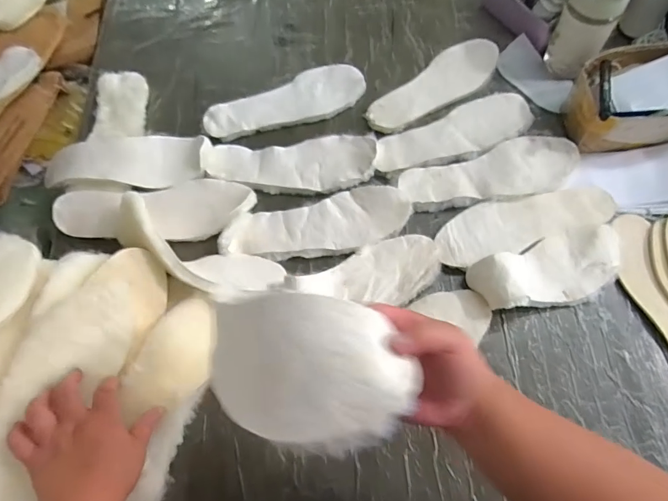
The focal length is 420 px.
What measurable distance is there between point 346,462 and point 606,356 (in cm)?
36.3

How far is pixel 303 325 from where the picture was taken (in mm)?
266

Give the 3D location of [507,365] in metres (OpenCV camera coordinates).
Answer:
(0.228, 0.151, 0.520)

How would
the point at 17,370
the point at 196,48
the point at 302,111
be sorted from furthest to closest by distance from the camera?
the point at 196,48 > the point at 302,111 > the point at 17,370

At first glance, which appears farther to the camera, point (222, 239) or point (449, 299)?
point (222, 239)

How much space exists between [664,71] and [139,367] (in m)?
0.797

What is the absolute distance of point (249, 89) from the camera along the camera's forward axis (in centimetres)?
77.2

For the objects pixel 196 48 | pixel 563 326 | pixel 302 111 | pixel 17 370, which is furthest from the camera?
pixel 196 48

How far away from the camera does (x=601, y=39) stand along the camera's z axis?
24.69 inches

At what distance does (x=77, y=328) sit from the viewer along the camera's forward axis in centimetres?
48.8

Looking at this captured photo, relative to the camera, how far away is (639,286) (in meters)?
0.537

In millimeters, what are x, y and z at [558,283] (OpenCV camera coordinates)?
(309, 45, 545)

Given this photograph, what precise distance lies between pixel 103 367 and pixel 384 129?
0.512 m

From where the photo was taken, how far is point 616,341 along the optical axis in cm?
51.8

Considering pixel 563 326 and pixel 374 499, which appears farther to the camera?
pixel 563 326

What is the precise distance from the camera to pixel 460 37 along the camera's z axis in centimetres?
76.0

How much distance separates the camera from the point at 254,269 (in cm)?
59.0

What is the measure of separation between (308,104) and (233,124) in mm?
127

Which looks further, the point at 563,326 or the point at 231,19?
the point at 231,19

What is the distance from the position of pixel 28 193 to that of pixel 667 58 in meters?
1.011

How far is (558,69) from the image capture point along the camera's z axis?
2.262 ft

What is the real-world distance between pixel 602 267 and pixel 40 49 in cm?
100.5

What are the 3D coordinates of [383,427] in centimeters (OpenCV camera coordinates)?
(3.2, 11.4, 26.0)
